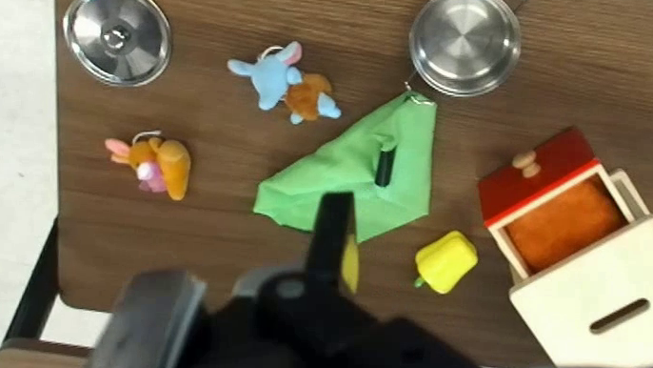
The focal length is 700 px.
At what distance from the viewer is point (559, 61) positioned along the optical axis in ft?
2.071

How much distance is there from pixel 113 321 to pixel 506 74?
22.49 inches

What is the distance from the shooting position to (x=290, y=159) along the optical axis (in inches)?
28.25

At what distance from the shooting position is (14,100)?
4.763ft

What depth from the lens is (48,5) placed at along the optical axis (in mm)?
1355

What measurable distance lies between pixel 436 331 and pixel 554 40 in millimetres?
349

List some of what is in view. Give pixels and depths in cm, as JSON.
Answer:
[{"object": "blue toy", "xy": [270, 75], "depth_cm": 65.3}, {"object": "pepper", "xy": [445, 263], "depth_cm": 71.5}, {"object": "table", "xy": [602, 71], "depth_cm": 62.8}, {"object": "dark stub", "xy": [385, 168], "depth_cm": 66.1}, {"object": "box", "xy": [616, 284], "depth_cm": 58.5}, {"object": "pot", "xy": [465, 42], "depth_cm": 63.5}]

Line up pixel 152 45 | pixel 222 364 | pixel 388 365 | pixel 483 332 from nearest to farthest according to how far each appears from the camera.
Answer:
pixel 388 365 → pixel 222 364 → pixel 152 45 → pixel 483 332

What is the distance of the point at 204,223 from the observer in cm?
76.4

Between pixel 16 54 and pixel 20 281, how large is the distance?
0.517 m

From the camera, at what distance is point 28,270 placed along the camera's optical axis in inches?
64.10

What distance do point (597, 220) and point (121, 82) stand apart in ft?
1.522

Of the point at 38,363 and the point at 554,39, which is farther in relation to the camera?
the point at 38,363

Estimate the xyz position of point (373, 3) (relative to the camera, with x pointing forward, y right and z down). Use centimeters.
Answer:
(63.5, 4.3, -16.6)

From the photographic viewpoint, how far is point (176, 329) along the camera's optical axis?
0.346 ft

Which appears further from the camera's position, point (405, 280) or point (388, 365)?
point (405, 280)

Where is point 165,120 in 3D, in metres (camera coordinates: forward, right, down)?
(0.719, -0.156, -0.064)

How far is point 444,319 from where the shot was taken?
2.541ft
